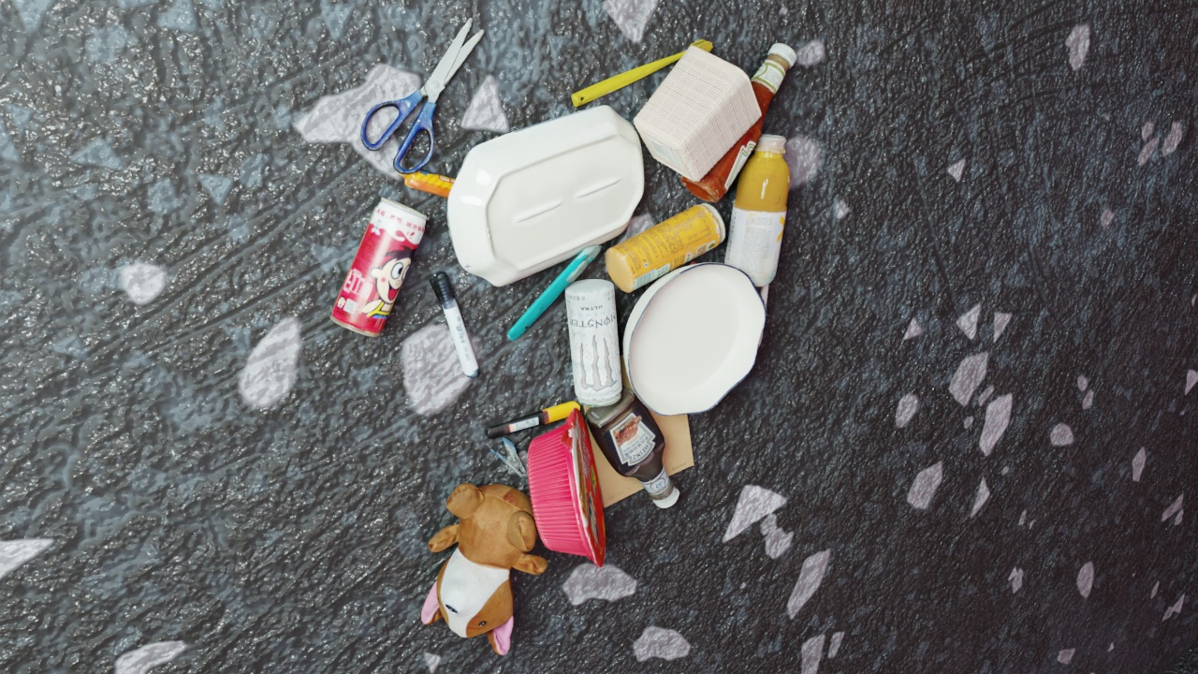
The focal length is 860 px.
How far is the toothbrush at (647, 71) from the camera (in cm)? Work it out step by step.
Edges: (571, 102), (711, 42)
Real size across the view ≈ 17.2 cm
Size in the image = sqrt((711 - 571)^2 + (102 - 42)^2) = 152 px
Distance from the camera = focal length * real size / size in the image = 860 * 17.2 / 152 = 97.3 cm
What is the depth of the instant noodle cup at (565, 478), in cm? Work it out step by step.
Edges: (571, 411), (600, 567)
Real size across the view ≈ 19.0 cm
Size in the image = sqrt((600 - 571)^2 + (567 - 411)^2) = 159 px
Distance from the camera = focal length * real size / size in the image = 860 * 19.0 / 159 = 102.8 cm
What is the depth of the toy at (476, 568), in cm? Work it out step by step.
Edges: (519, 489), (455, 634)
Real size across the view ≈ 18.8 cm
Size in the image = sqrt((519 - 455)^2 + (634 - 489)^2) = 158 px
Distance from the camera = focal length * real size / size in the image = 860 * 18.8 / 158 = 102.3 cm
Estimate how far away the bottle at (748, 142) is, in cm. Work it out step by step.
Edges: (795, 51), (696, 195)
Real size across the view ≈ 21.2 cm
Size in the image = sqrt((795 - 696)^2 + (195 - 51)^2) = 175 px
Distance from the camera = focal length * real size / size in the image = 860 * 21.2 / 175 = 104.2 cm
